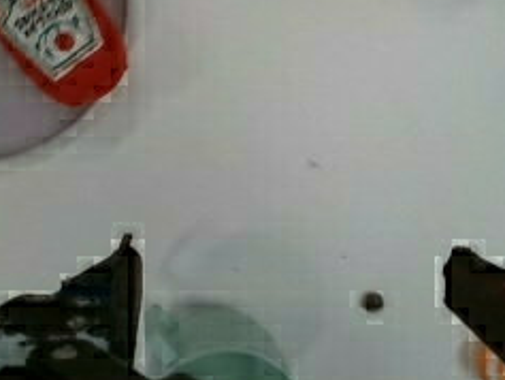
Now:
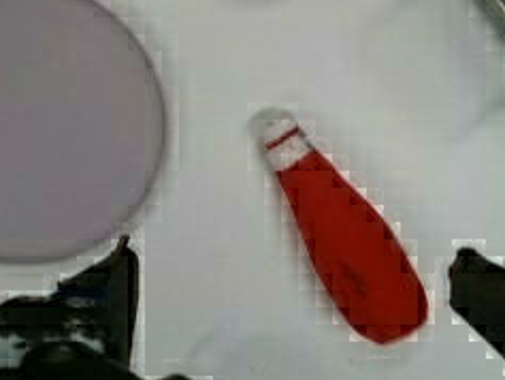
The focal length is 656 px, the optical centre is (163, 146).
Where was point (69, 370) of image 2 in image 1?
on the gripper
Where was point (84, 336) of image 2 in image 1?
on the gripper
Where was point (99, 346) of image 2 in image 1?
on the gripper
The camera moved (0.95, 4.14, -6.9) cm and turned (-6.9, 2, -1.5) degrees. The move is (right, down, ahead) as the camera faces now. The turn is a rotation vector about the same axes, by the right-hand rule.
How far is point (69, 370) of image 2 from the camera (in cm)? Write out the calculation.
In image 1: it moves with the camera, so can't triangulate
Depth ≈ 9.5 cm
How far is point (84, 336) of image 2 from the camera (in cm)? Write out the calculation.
In image 1: it moves with the camera, so can't triangulate
Depth ≈ 10.8 cm
